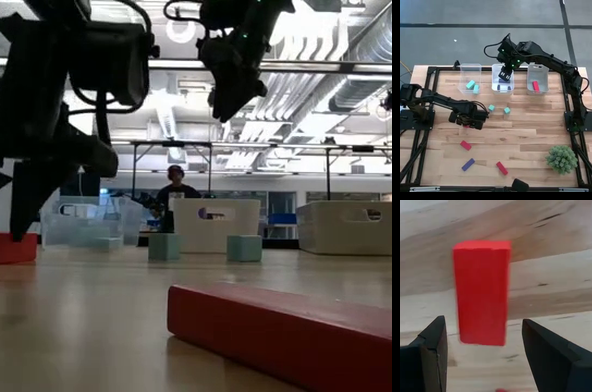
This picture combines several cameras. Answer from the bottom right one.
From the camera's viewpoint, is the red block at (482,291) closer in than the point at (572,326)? yes
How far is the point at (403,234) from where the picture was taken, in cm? 11.3 cm
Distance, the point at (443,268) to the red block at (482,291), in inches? 1.7 in
